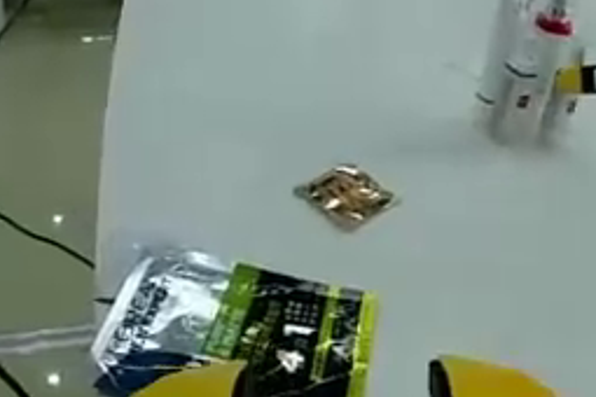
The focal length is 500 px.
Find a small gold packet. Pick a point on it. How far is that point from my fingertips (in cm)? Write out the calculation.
Where the fingertips would meet: pixel (325, 329), depth ~ 12.4 cm
Small gold packet: pixel (347, 194), depth ~ 40.0 cm
Ahead = object depth - fingertip depth = 40.0 - 12.4 = 27.6 cm
Right of the fingertips ~ 1.2 cm
Down from the fingertips ~ -0.5 cm
Distance = sqrt(ahead**2 + right**2 + down**2) = sqrt(27.6**2 + 1.2**2 + (-0.5)**2) = 27.6 cm
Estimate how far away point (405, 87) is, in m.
0.578
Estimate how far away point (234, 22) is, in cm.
69.2
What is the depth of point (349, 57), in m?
0.633
